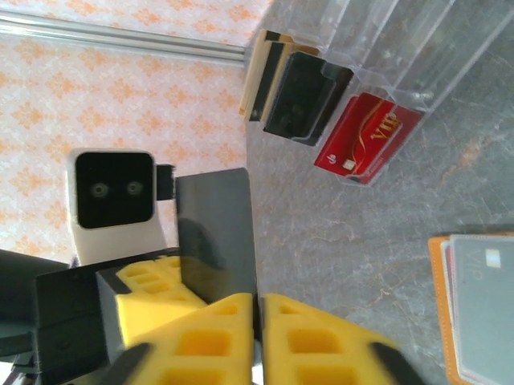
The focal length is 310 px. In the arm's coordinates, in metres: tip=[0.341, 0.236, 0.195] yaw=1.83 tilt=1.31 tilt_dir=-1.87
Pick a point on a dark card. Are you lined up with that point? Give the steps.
Dark card: at (215, 233)
Going straight down, the gripper lands: right of the image
Gap right in the image ≈ -0.017 m
Gap up in the image ≈ 0.021 m
Image right, in the arm's axes = (cos(yaw), sin(yaw)) = (cos(1.83), sin(1.83)) = (-0.256, 0.967)
Image up, in the arm's axes = (-sin(yaw), cos(yaw)) = (-0.967, -0.256)
Move = gap right × image right + gap up × image up = -0.017 × (-0.256, 0.967) + 0.021 × (-0.967, -0.256) = (-0.016, -0.022) m
Target = tip + move = (0.341, 0.236) + (-0.016, -0.022) = (0.325, 0.214) m
Distance to move = √((-0.016)² + (-0.022)²) = 0.027 m
Lined up (within 0.02 m)? 0.027 ≥ 0.02, so no
